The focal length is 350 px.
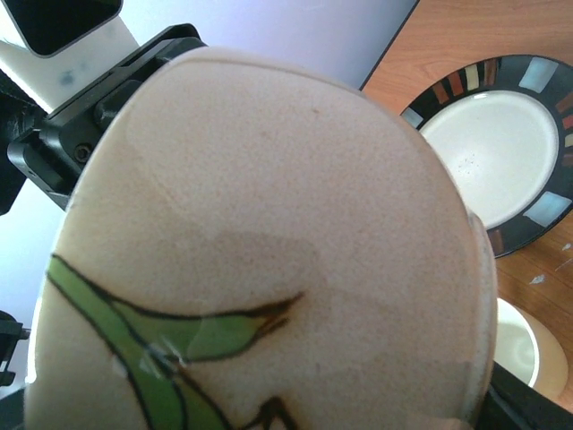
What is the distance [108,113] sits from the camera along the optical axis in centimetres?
12.1

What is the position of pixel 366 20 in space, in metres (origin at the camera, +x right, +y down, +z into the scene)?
(0.153, -0.367, 0.661)

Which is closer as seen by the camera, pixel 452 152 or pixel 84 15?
pixel 84 15

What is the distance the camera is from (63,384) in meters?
0.052

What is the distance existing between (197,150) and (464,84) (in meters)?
0.410

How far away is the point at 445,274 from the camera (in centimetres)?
6.3

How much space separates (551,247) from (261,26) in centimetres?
53.6

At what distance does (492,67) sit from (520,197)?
0.146 meters

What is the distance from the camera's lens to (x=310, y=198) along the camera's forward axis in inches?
2.37

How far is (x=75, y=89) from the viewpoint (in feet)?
0.446

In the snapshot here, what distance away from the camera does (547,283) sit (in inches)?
12.46

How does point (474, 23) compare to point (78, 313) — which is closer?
point (78, 313)

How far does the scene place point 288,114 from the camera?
0.066 meters

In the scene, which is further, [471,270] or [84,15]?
[84,15]

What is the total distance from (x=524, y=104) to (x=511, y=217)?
11.4 centimetres

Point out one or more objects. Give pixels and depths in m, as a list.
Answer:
- wooden table (466, 36): 0.494 m
- dark-rimmed plate (501, 143): 0.340 m
- cream bowl (269, 242): 0.057 m

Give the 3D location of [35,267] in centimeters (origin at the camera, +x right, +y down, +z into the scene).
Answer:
(-45.6, 9.8, 63.0)

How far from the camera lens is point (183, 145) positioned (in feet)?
0.197
